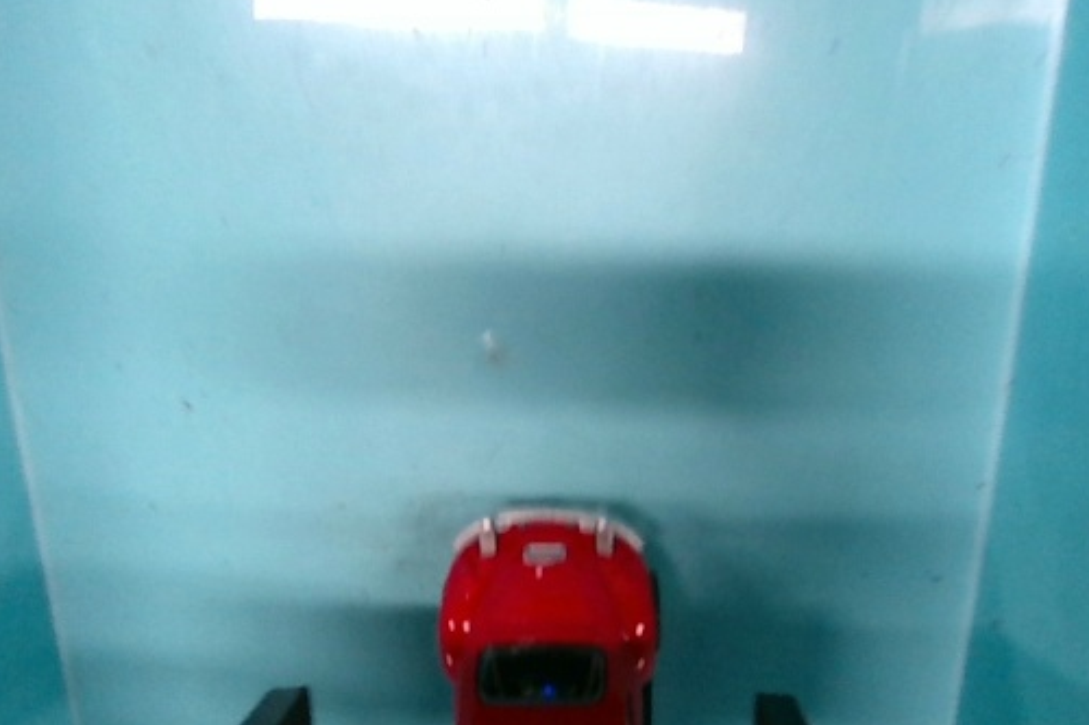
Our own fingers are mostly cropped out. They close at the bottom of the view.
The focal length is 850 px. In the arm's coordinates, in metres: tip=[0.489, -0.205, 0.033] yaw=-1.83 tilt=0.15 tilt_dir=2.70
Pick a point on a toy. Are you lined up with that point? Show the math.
Toy: at (549, 610)
Where the gripper would land: (540, 719)
Gap right in the image: about 0.002 m
Gap up in the image: about 0.021 m
Image right, in the arm's axes = (cos(yaw), sin(yaw)) = (cos(-1.83), sin(-1.83)) = (-0.256, -0.967)
Image up, in the arm's axes = (-sin(yaw), cos(yaw)) = (0.967, -0.256)
Move = gap right * image right + gap up * image up = 0.002 * (-0.256, -0.967) + 0.021 * (0.967, -0.256) = (0.020, -0.007) m
New position = tip + move = (0.489, -0.205) + (0.020, -0.007) = (0.509, -0.212) m
Distance to move = sqrt(0.020^2 + (-0.007)^2) = 0.021 m
Lined up (within 0.02 m)? 0.021 >= 0.02, so no
